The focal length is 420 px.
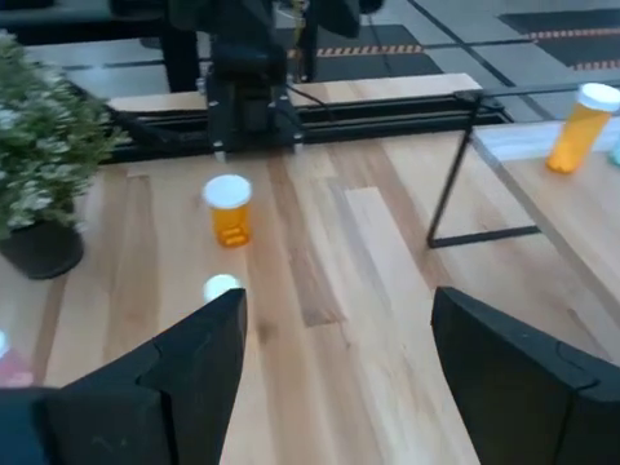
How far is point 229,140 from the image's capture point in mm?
546

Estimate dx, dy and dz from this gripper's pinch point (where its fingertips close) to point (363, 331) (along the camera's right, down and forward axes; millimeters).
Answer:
(40, 72, 276)

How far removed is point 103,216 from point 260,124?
0.23m

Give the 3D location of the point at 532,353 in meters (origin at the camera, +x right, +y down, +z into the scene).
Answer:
(0.037, 0.020, 0.070)

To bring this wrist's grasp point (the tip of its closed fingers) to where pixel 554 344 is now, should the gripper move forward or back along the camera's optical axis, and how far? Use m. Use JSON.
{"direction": "back", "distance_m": 0.036}

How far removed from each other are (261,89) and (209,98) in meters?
0.13

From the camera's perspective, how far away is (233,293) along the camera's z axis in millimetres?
100

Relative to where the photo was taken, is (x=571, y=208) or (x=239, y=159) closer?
(x=571, y=208)

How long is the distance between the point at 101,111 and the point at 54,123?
57mm

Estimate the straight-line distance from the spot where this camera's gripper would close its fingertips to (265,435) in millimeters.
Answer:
253

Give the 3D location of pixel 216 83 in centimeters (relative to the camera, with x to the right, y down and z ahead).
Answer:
(-14.8, -23.6, 65.9)

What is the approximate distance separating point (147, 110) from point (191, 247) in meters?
0.30

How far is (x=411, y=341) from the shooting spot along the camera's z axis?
38.0cm

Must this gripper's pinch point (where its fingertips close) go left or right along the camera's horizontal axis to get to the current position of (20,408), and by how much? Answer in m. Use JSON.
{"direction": "left", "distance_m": 0.033}

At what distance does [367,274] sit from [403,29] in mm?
3423

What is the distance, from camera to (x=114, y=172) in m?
0.54

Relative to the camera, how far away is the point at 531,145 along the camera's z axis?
0.35 m

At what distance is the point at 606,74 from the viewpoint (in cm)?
285.7

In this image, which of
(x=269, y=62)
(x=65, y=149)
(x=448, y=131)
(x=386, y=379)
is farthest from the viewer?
(x=448, y=131)

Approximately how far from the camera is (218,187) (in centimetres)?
42.0

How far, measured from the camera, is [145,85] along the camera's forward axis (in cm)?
231.1

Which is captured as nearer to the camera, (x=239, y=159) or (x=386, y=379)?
(x=386, y=379)

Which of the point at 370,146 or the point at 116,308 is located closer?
the point at 116,308

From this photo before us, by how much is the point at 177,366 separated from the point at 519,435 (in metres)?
0.06

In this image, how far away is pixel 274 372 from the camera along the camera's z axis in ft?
1.16

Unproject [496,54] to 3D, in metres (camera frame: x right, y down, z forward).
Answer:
(1.362, -1.297, 3.059)

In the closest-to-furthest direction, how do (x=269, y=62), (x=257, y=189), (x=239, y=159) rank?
1. (x=269, y=62)
2. (x=257, y=189)
3. (x=239, y=159)
